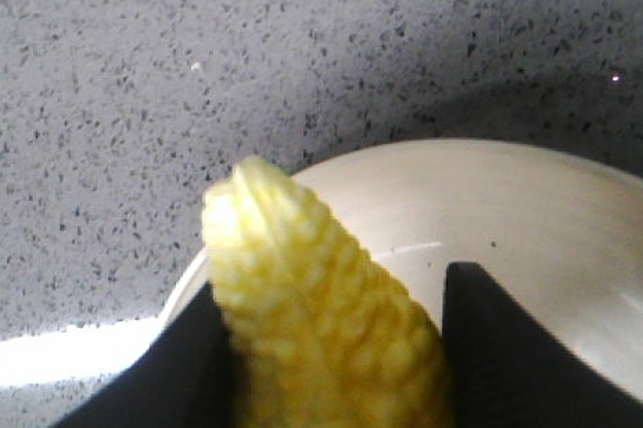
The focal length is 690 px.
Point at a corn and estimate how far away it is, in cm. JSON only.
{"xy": [342, 403], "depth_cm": 9.6}
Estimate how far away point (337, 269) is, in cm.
10.1
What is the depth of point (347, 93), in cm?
19.7
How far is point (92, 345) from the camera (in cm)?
24.4
